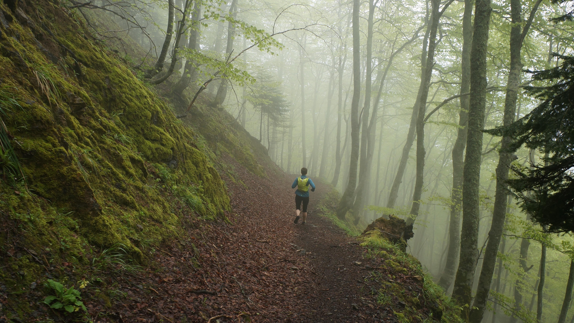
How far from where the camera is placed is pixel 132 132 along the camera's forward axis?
5.41 m

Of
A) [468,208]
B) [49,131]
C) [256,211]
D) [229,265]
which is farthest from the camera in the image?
[256,211]

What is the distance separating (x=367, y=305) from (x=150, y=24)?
99.8ft

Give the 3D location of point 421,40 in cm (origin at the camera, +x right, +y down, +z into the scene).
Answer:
(896, -808, 1652)

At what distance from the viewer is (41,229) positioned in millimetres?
2314

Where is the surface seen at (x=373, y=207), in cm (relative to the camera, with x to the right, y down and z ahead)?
(403, 211, 1148)

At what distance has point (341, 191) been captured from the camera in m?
41.3

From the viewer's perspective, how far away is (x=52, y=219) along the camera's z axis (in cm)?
248

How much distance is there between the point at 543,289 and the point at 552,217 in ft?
92.0

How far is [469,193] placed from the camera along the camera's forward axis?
21.6 ft

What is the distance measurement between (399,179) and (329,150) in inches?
1379

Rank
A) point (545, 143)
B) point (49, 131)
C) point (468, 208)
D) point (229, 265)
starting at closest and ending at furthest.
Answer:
point (49, 131) < point (545, 143) < point (229, 265) < point (468, 208)

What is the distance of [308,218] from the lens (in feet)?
34.1

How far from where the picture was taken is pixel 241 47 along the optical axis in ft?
103

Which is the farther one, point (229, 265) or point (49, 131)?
point (229, 265)

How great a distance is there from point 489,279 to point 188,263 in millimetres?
7814

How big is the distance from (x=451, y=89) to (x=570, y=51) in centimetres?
555

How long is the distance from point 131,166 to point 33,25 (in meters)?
2.87

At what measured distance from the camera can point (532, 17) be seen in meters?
6.67

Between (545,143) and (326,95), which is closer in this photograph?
(545,143)

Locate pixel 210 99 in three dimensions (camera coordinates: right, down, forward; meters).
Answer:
(-5.53, -4.46, 17.78)

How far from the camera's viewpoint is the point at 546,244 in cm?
792

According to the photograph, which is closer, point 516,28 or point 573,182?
point 573,182
